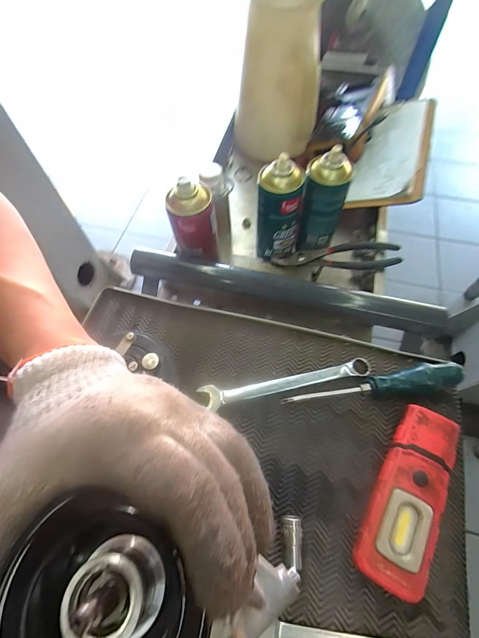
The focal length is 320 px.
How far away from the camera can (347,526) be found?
304mm

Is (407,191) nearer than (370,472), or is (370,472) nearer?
(370,472)

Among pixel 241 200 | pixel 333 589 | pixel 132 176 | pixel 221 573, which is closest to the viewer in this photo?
pixel 221 573

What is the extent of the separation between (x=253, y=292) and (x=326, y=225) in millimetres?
160

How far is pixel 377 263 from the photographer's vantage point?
48.9 centimetres

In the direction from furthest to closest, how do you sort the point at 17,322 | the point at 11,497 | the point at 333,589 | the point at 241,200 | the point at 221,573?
1. the point at 241,200
2. the point at 333,589
3. the point at 17,322
4. the point at 11,497
5. the point at 221,573

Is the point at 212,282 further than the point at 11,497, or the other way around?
the point at 212,282

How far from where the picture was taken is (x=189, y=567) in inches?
5.02

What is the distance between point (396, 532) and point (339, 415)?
0.367 feet

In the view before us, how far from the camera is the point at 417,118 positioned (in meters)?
0.589

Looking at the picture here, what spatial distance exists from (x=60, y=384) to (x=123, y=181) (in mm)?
1441

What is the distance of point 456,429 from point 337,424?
0.111 meters

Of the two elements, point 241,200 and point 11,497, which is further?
point 241,200

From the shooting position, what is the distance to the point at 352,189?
1.870 feet

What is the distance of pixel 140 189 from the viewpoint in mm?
1399

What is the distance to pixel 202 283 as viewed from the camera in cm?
47.0

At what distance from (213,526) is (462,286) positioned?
164.0cm

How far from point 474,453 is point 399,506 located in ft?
3.431

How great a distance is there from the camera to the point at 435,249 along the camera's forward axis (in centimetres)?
150.2

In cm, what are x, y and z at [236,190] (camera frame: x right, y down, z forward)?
(-0.7, -26.3, 65.0)

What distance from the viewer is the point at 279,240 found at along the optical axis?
19.69 inches

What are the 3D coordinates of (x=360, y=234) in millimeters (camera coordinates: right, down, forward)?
(220, -154, 579)

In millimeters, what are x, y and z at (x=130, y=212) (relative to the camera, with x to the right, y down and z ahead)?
(-520, -509, 1517)
